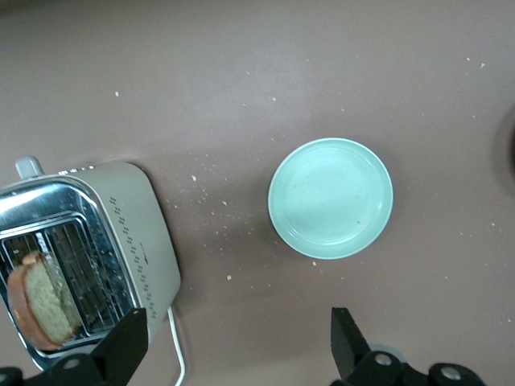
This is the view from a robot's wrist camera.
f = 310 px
From the image, the width of the mint-green plate is estimated at 20.1 cm.
The distance from the mint-green plate seen at [331, 192] to the toaster seen at [93, 219] is 35.0 cm.
Of the pair the toaster and the mint-green plate, the one farther out is the mint-green plate.
